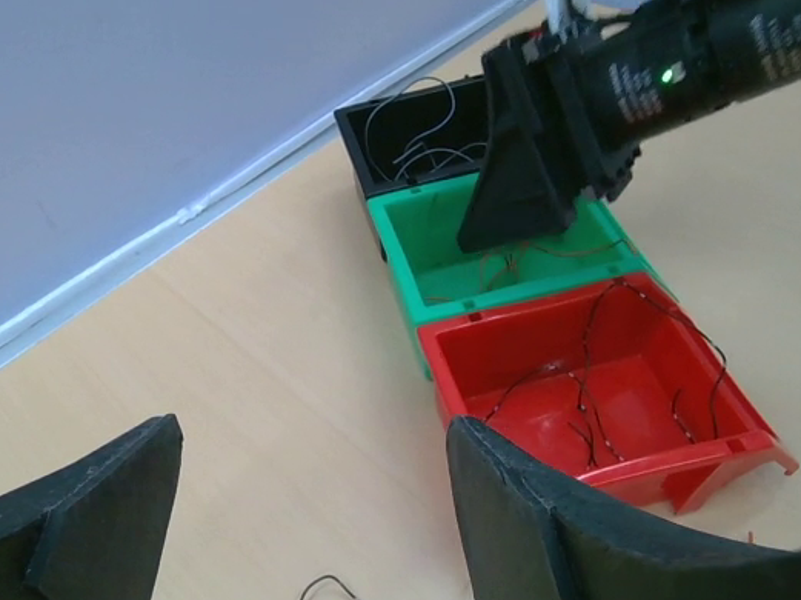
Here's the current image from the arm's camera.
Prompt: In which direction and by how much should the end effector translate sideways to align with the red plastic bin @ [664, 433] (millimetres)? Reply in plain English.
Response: The sideways correction needed to align the end effector with the red plastic bin @ [664, 433] is 211 millimetres to the right.

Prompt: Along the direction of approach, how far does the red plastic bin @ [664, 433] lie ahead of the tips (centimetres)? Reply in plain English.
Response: The gripper's remaining advance to be level with the red plastic bin @ [664, 433] is 11.7 centimetres.

